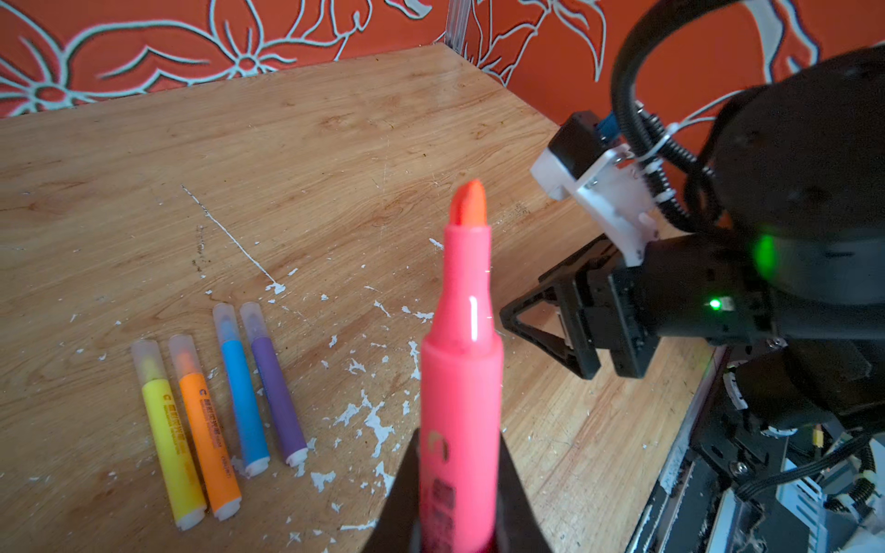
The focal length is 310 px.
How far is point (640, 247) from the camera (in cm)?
18.6
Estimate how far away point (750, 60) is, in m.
0.436
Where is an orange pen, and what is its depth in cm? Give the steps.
Position in the image: (219, 479)
Endpoints: (181, 334), (230, 516)
Size in the image = √((230 - 181)² + (516 - 334)²) = 188 px
Real size ≈ 13.4 cm
Distance from the camera = focal length · real size / size in the image = 310 · 13.4 / 188 = 22.1 cm
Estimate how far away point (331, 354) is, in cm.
27.6
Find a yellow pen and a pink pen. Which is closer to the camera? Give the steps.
Yellow pen: pixel (173, 452), depth ≈ 20.8 cm
Pink pen: pixel (462, 348), depth ≈ 5.4 cm
Comparison: 5.4 < 20.8
Answer: pink pen
